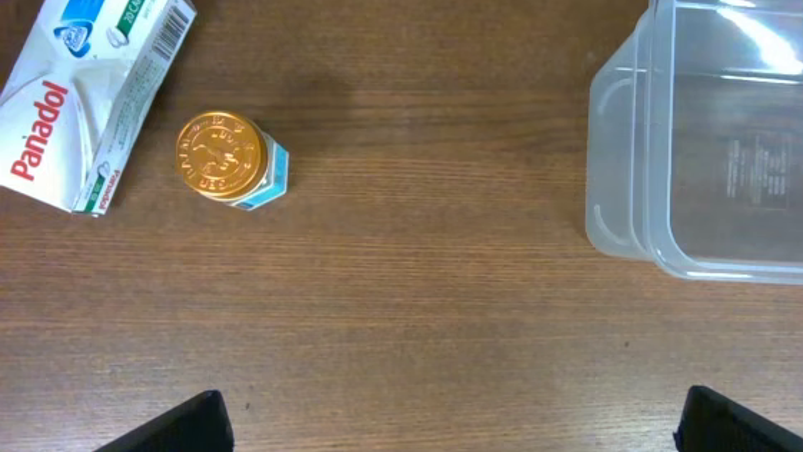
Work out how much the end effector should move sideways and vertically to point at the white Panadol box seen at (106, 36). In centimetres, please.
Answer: 17.1 left and 6.7 up
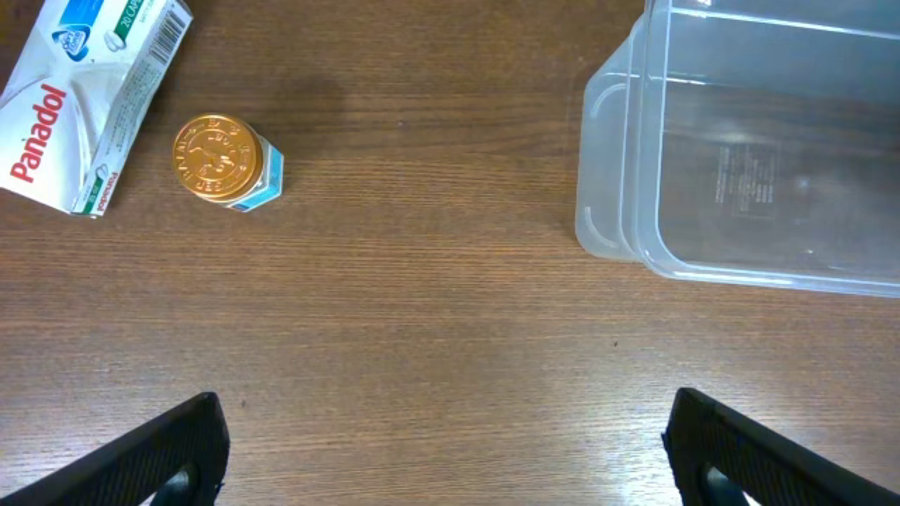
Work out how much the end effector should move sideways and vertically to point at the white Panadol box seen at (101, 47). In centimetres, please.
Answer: 17.1 left and 6.6 up
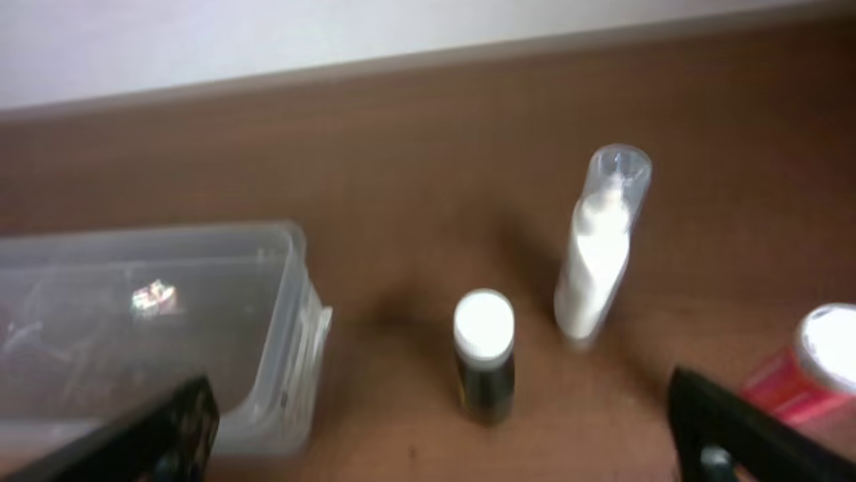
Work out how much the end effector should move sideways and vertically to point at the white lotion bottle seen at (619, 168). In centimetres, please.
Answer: 10.0 right and 1.2 up
